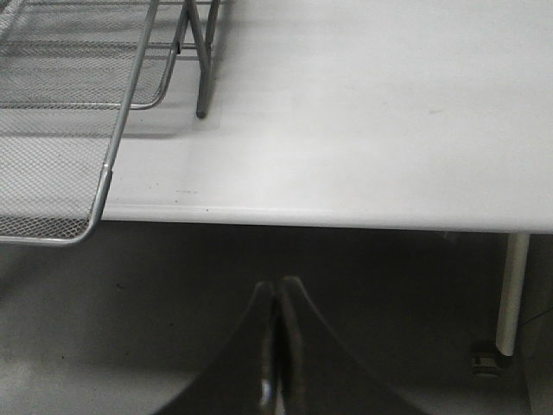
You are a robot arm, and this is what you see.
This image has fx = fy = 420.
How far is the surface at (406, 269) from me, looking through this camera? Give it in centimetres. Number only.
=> 96.1
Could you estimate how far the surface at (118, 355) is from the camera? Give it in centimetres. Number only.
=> 97.9
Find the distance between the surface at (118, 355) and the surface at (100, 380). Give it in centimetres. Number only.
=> 6.2
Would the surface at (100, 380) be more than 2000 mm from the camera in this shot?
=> nope
